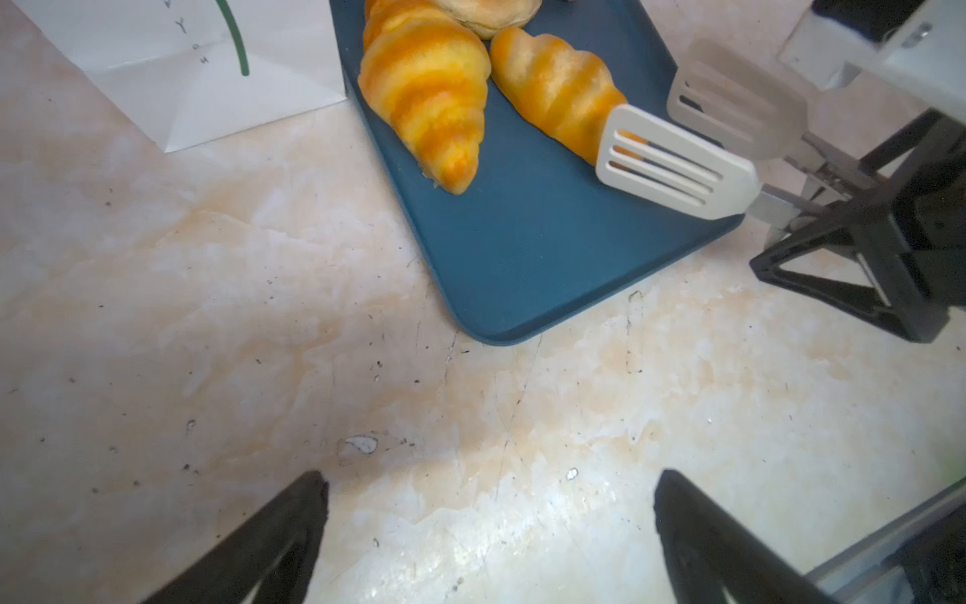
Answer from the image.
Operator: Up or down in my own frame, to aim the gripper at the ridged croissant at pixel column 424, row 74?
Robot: The gripper should go up.
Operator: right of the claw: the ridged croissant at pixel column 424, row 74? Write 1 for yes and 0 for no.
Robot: 0
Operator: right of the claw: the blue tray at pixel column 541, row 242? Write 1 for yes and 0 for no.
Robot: 1
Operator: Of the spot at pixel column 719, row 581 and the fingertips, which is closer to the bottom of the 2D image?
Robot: The spot at pixel column 719, row 581 is nearer the bottom of the 2D image than the fingertips.
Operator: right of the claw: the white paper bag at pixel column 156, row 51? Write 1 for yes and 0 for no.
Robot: 0
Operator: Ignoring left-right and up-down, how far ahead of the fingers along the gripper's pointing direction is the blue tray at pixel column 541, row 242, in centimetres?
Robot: About 17cm along the axis.
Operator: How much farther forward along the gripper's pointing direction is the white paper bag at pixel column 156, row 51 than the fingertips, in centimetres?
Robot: Close to 12cm.
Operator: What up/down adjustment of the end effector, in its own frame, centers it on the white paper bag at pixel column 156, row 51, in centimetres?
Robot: It's 11cm up.
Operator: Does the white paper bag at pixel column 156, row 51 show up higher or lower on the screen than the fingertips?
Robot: The white paper bag at pixel column 156, row 51 is higher in the camera image.
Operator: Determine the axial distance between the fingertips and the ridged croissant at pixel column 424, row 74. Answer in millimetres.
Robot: 167mm more.
